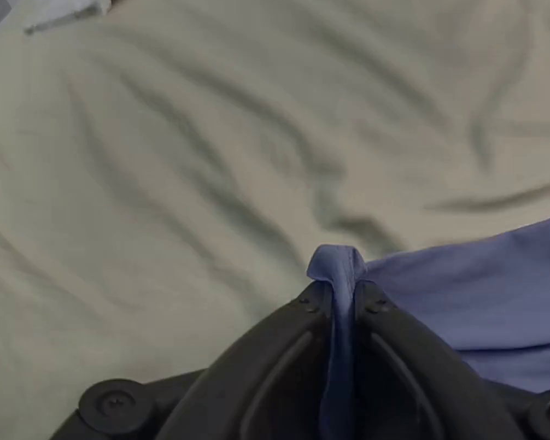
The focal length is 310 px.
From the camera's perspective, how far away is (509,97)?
0.638ft

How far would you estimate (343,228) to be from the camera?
0.600ft

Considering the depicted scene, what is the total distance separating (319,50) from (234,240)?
175 mm

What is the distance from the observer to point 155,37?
28.2 cm

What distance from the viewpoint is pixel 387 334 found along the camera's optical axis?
7.7cm

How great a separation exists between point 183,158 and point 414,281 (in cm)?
17.3

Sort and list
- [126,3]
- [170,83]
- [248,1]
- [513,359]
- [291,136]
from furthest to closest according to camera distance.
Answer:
1. [126,3]
2. [248,1]
3. [170,83]
4. [291,136]
5. [513,359]

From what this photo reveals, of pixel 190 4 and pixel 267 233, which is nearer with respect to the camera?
pixel 267 233

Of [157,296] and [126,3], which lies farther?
[126,3]

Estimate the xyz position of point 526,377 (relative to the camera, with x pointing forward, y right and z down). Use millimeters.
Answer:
(126, 134, 102)

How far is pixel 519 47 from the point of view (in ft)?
0.692

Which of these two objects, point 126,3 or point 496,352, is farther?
point 126,3

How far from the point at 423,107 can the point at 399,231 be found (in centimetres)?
10.2

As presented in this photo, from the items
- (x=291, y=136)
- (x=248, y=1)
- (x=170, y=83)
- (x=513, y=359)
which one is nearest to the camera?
(x=513, y=359)

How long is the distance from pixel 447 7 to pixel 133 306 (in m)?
0.399

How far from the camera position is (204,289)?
184 millimetres

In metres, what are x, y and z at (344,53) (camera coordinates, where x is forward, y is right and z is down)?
(0.233, 0.055, -0.141)

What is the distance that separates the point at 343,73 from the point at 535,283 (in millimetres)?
211

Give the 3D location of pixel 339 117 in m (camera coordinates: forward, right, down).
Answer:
(0.210, 0.045, -0.074)

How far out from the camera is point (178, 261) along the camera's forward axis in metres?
0.193

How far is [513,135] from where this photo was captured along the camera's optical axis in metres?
0.183

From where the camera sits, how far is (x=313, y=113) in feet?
0.703

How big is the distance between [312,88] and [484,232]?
16.5cm
